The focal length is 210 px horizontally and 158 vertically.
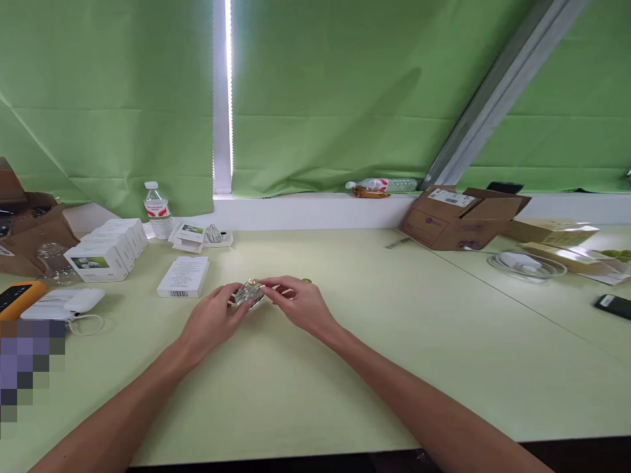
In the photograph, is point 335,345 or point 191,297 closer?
point 335,345

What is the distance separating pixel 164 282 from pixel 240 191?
0.437 metres

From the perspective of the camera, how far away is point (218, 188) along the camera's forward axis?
0.591 metres

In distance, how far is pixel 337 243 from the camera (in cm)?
66.3

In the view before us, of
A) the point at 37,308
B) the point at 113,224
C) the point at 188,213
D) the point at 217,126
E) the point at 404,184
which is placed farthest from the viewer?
the point at 404,184

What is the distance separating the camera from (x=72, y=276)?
0.301m

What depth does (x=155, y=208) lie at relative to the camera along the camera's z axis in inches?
17.73

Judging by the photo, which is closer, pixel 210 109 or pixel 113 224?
pixel 113 224

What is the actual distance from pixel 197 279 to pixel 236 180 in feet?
1.430

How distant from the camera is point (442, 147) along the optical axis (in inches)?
31.60

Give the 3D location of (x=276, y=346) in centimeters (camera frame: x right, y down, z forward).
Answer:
(-6.0, 22.5, 32.3)

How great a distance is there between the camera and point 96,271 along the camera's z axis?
30.9 centimetres

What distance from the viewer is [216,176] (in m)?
0.560

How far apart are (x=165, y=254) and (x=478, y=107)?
0.986 metres

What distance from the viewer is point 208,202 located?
1.765ft

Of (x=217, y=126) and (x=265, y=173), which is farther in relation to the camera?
(x=265, y=173)

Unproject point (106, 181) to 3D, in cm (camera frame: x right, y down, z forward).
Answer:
(-51.4, -18.7, 37.9)

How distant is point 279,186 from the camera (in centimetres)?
67.2

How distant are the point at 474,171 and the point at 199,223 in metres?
1.063

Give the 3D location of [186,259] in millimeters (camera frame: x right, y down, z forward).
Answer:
(-295, 74, 420)

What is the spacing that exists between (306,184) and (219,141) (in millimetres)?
325

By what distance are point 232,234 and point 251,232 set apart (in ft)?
0.190

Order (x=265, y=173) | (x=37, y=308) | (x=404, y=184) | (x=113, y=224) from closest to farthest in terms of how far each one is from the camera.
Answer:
(x=37, y=308) < (x=113, y=224) < (x=265, y=173) < (x=404, y=184)
